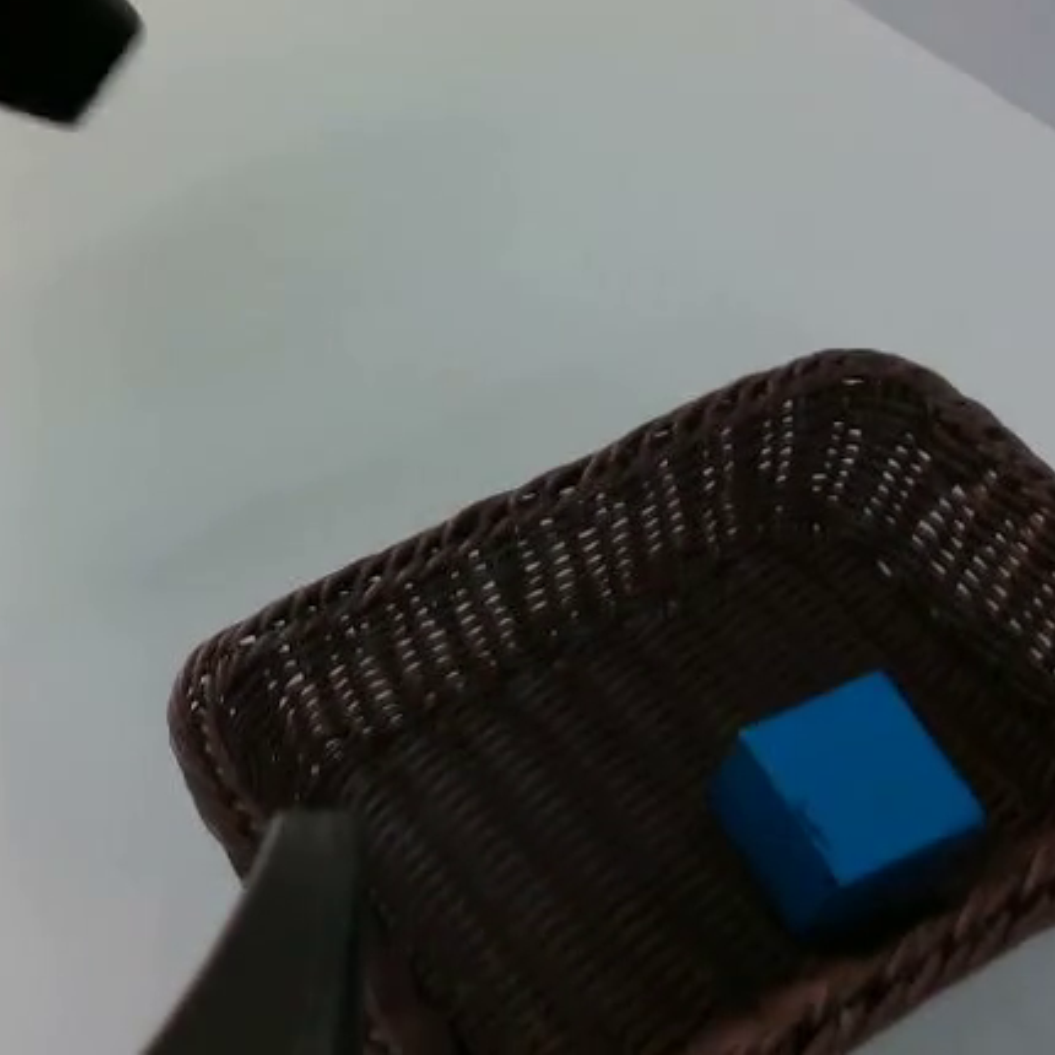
the small blue block width across ... 66 millimetres
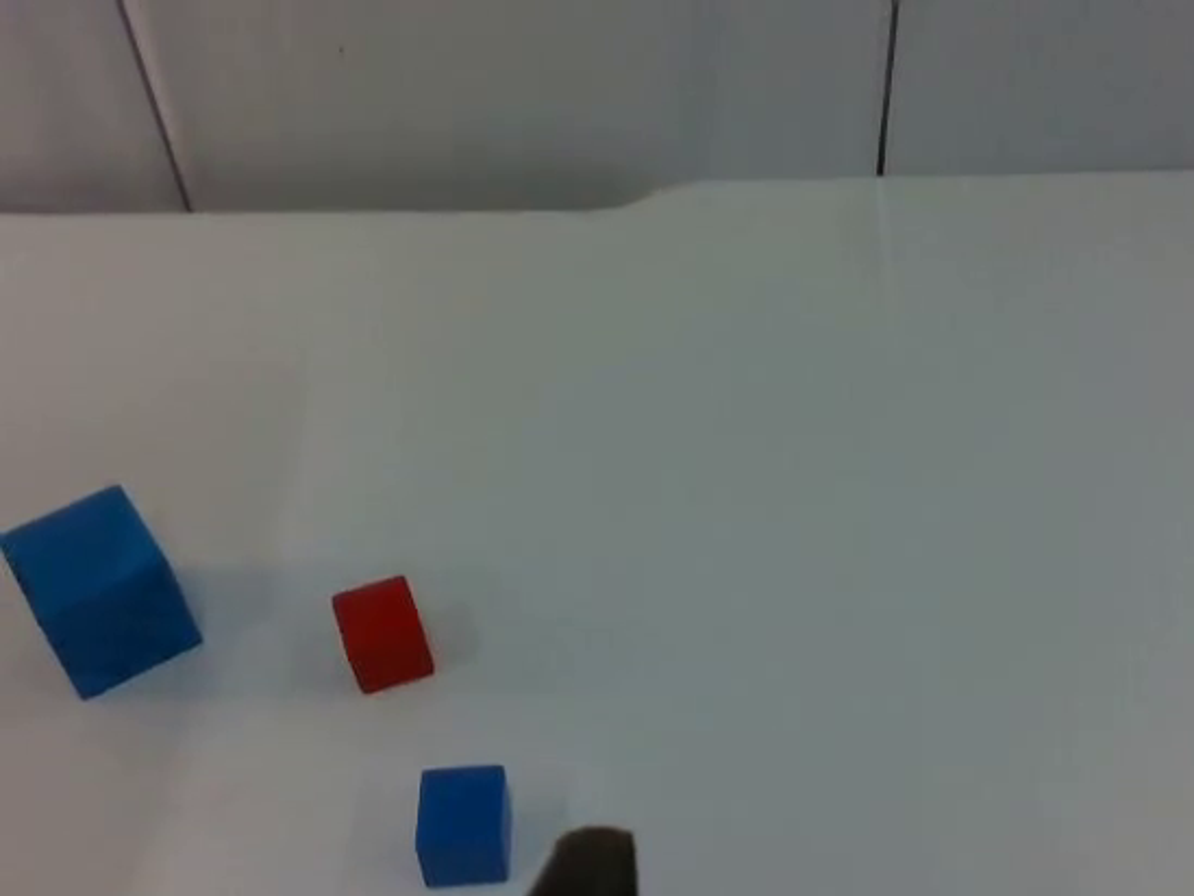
the small red block located at <379, 620> width across ... 28 millimetres
